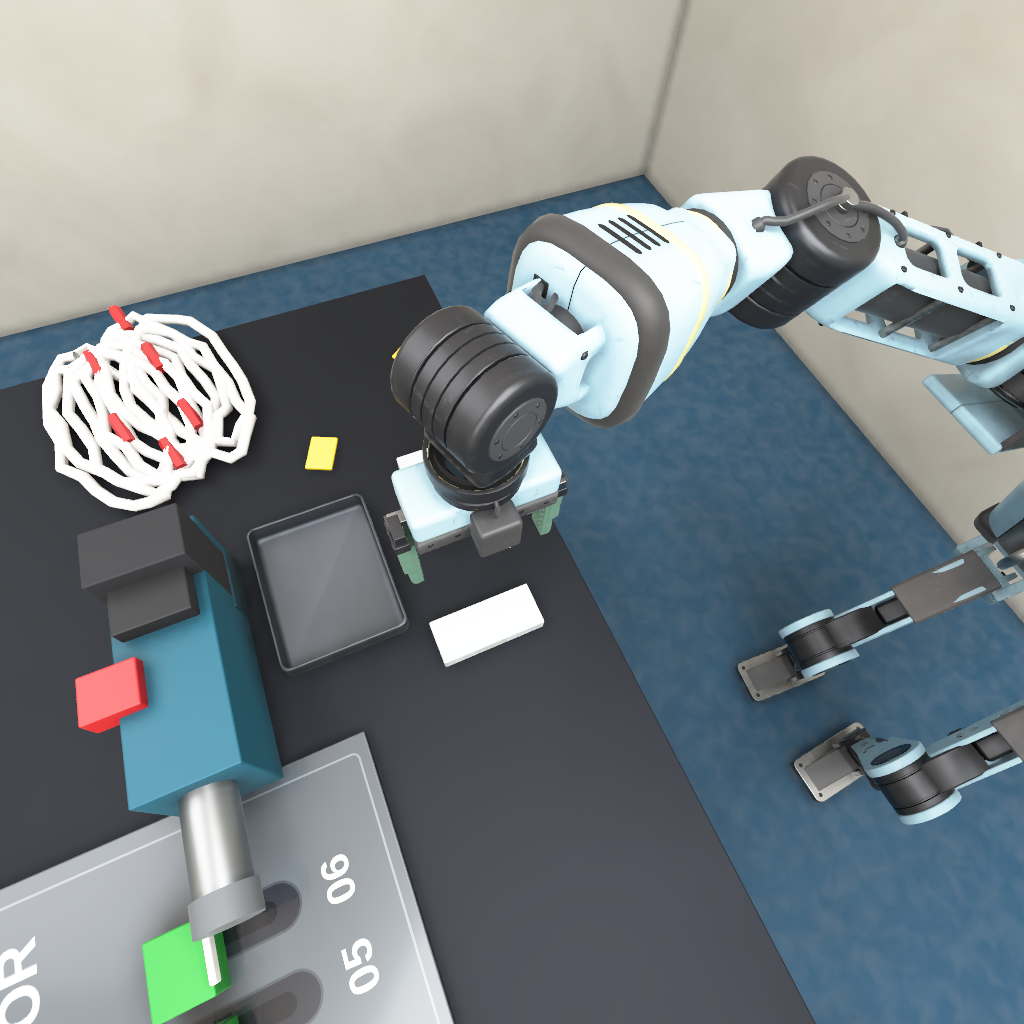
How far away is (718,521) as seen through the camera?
5.212ft

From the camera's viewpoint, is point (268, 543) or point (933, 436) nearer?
point (268, 543)

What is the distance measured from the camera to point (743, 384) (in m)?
1.812

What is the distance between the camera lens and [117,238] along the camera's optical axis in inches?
66.87

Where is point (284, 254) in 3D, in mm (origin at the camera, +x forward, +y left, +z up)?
(1949, 754, 853)

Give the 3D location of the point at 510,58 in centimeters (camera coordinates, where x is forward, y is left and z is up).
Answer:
(172.8, 0.4, 133.2)

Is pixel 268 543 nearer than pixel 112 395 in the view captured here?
Yes

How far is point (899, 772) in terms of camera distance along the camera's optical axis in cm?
88.3

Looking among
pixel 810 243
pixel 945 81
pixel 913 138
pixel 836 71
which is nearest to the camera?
pixel 810 243

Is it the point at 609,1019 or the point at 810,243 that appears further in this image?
the point at 609,1019

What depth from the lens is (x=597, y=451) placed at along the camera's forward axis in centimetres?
167.9

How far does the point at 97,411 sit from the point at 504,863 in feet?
2.436

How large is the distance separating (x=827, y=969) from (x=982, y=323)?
1.245 metres

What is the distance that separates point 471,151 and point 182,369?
1.516 meters

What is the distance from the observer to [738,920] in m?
0.554

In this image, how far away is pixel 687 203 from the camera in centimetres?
40.4

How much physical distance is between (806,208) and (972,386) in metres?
0.403

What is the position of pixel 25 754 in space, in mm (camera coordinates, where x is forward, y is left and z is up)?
(598, 495, -247)

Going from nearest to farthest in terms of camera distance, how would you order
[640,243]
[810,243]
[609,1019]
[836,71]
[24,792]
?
[640,243] < [810,243] < [609,1019] < [24,792] < [836,71]

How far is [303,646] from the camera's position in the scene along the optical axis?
65.5 centimetres

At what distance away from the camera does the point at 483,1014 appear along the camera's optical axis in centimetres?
51.6

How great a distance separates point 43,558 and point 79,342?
1.460 m

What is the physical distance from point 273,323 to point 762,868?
1.385 metres
